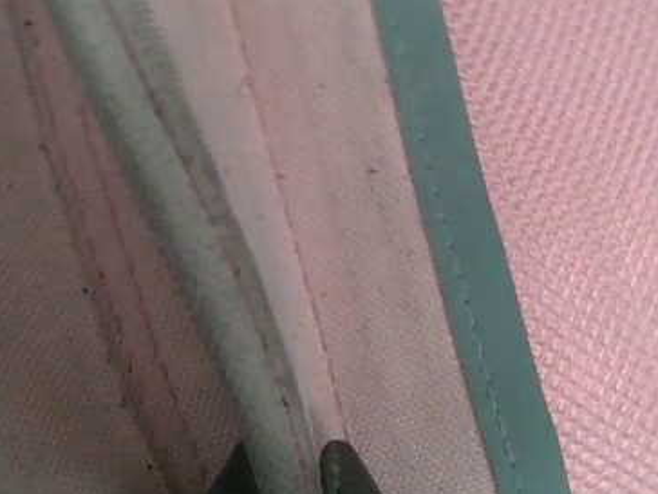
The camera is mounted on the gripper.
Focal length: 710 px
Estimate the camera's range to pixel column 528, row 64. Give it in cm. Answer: I'd say 12.6 cm.
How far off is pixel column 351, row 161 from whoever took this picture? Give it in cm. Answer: I'd estimate 12.0 cm.
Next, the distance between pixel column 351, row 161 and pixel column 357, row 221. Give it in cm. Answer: Close to 1.0 cm.
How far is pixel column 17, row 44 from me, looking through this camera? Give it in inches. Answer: It's about 4.2 in away.
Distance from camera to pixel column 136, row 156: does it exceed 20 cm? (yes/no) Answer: No.
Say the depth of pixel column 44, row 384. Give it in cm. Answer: About 10.5 cm.
